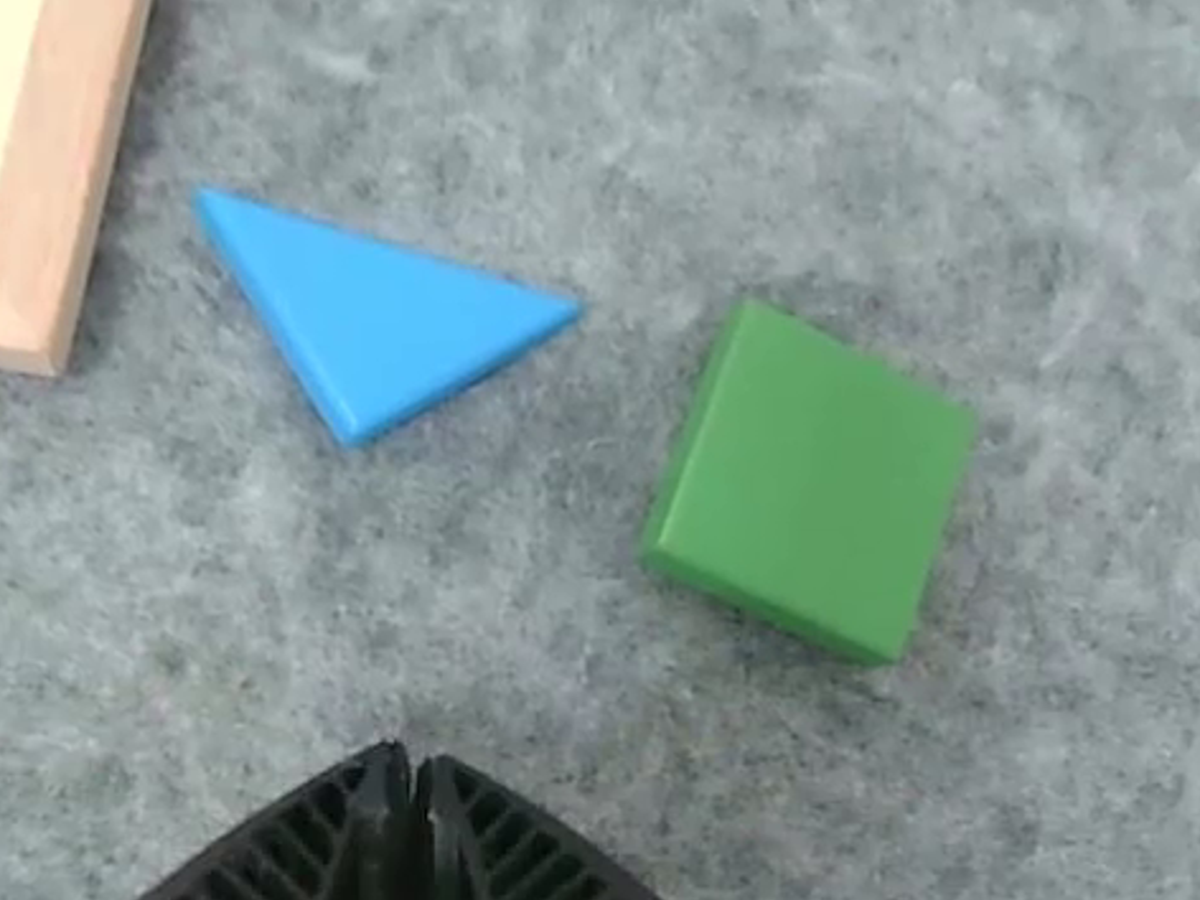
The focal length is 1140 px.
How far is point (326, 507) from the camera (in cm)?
14.0
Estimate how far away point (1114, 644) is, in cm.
16.0
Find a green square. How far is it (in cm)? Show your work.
Position in the image: (812, 479)
Endpoints: (759, 615), (866, 354)
Span in the image = √((866 − 759)² + (615 − 354)²) = 282 px
Actual span ≈ 3.6 cm
Distance from the camera = focal length × actual span ÷ span in the image = 1140 × 3.6 ÷ 282 = 14.6 cm
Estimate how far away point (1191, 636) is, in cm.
16.3
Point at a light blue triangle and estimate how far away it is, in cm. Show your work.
Position in the image: (375, 329)
Endpoints: (333, 432), (390, 245)
Span in the image = √((390 − 333)² + (432 − 245)²) = 195 px
Actual span ≈ 2.4 cm
Distance from the camera = focal length × actual span ÷ span in the image = 1140 × 2.4 ÷ 195 = 14.0 cm
